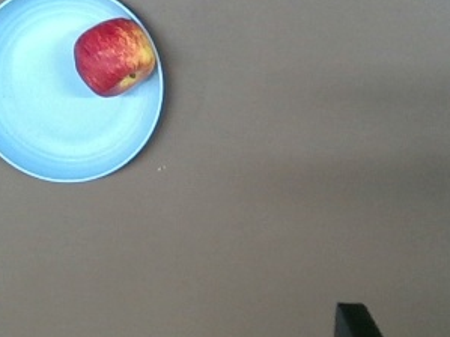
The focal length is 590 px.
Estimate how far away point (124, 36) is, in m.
0.527
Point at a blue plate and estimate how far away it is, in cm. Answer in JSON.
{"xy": [63, 133], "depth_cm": 60.3}
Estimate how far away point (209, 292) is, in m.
0.631
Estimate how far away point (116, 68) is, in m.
0.527
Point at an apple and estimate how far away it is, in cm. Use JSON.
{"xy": [113, 50], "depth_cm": 52.3}
